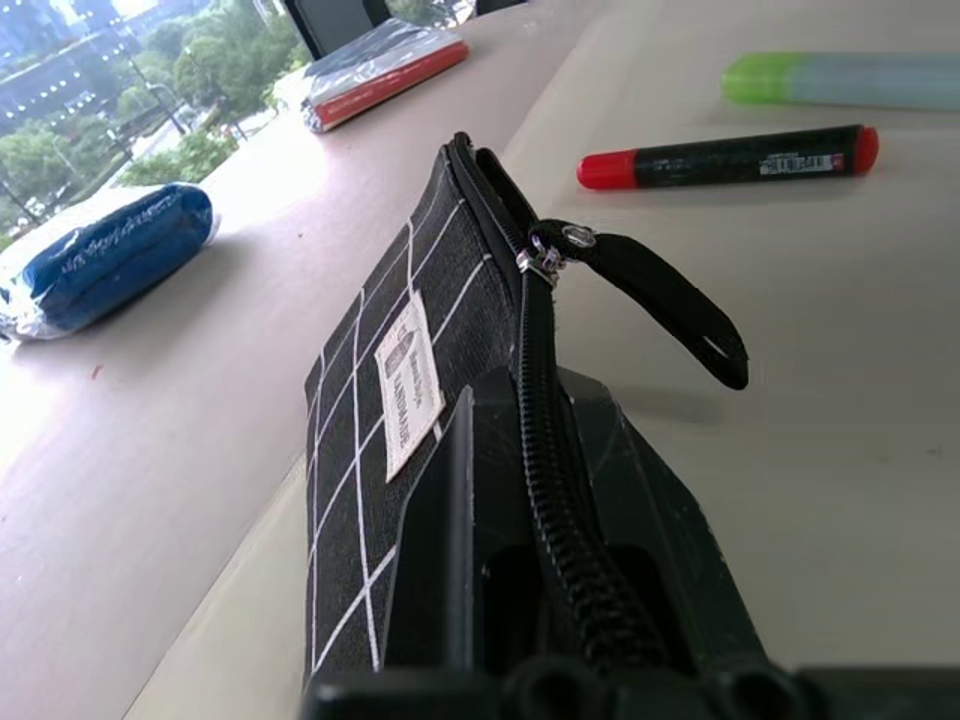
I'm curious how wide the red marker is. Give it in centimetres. 1.7
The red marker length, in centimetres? 11.9
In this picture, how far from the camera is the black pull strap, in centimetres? 11.6
